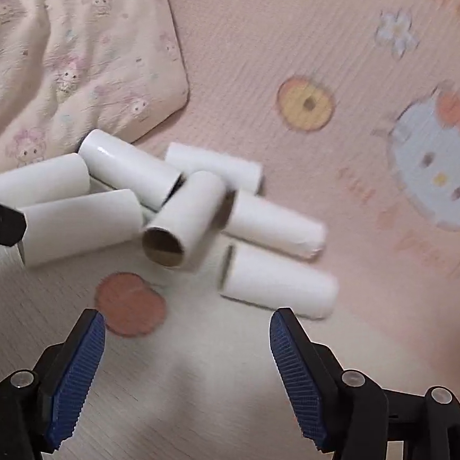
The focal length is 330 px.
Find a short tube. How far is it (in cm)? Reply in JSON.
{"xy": [276, 285], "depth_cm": 25.6}
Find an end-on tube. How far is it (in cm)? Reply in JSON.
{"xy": [183, 225], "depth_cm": 26.2}
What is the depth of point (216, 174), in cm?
32.1
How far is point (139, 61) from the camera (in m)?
0.34
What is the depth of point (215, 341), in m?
0.24
